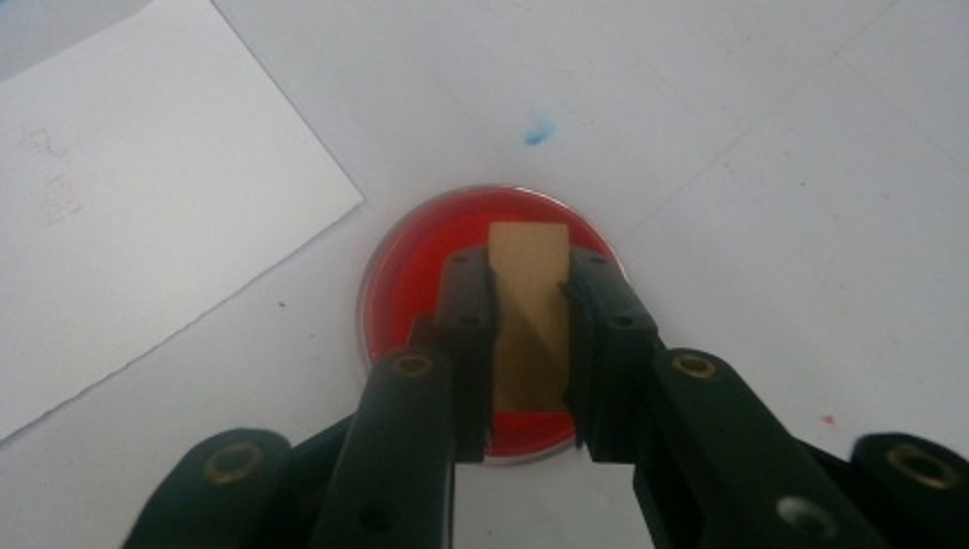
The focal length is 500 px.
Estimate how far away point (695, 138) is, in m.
0.177
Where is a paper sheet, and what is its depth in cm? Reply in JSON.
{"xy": [172, 181], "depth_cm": 15.4}
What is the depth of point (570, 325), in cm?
9.3
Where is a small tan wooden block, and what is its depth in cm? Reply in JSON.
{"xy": [526, 245], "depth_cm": 9.6}
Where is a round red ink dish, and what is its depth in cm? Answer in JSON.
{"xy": [446, 227], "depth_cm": 14.6}
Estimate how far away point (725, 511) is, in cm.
5.0
